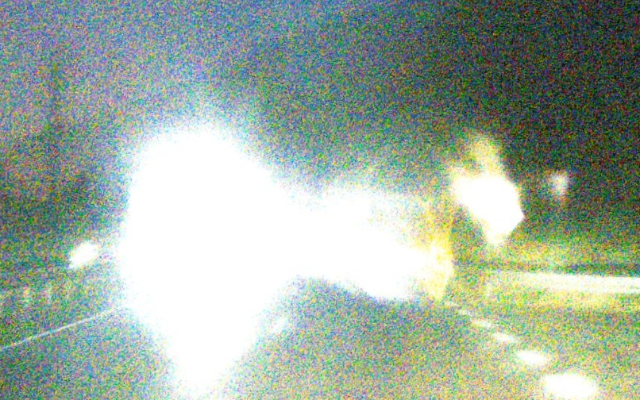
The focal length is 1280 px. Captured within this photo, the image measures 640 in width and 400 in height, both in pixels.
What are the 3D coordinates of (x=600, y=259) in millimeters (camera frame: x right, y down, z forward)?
(8165, 1643, 36816)

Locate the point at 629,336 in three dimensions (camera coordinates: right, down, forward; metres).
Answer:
(4.59, 1.92, 18.72)

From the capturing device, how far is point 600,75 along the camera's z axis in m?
35.2

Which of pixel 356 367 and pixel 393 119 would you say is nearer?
pixel 356 367

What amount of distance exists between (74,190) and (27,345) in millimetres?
15186

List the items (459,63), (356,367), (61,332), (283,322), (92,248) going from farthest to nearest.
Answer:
(459,63) → (92,248) → (283,322) → (61,332) → (356,367)

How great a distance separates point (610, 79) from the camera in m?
35.0

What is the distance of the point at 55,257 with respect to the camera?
99.4 ft

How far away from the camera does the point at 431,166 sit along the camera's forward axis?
3670 cm

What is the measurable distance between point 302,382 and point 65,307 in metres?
13.7

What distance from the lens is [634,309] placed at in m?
24.8

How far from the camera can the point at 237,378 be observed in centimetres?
1349

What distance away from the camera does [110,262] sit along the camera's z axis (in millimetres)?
30052

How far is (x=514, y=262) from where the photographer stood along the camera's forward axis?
36.4 metres

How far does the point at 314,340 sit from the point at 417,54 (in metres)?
19.6

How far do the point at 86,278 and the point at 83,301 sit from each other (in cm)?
59

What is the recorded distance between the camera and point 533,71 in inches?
1427

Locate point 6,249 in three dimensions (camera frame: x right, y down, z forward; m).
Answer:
(-6.20, 0.95, 26.20)

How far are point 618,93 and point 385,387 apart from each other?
77.6 feet

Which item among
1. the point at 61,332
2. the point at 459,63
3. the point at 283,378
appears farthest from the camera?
the point at 459,63

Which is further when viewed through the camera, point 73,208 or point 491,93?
point 491,93

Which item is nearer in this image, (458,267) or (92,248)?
(92,248)

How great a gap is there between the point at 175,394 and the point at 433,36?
25.6 meters
